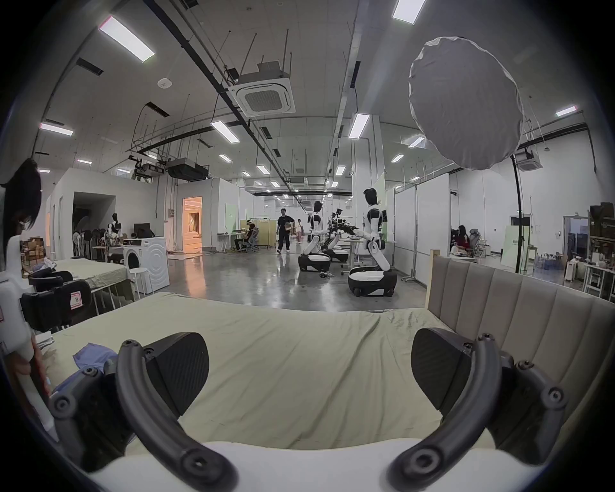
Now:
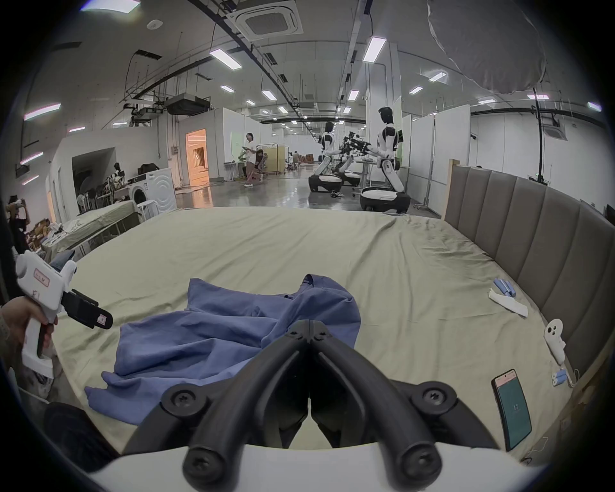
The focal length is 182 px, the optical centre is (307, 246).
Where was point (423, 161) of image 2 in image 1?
[408, 234]
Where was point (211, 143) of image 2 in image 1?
[206, 212]
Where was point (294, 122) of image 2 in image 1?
[285, 195]
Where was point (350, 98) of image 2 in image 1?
[337, 173]
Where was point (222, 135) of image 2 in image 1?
[217, 206]
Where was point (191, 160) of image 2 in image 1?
[186, 225]
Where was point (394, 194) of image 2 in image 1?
[381, 274]
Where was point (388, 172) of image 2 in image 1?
[374, 253]
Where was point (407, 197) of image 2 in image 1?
[394, 274]
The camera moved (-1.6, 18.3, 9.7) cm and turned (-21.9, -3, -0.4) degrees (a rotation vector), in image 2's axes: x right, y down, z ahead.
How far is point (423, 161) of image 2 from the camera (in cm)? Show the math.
Match in image 1: (408, 234)
Lens distortion: too large to triangulate
Depth by eye ≈ 282.4 cm
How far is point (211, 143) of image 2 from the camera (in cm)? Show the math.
Match in image 1: (206, 212)
Lens distortion: too large to triangulate
Depth by eye ≈ 603.0 cm
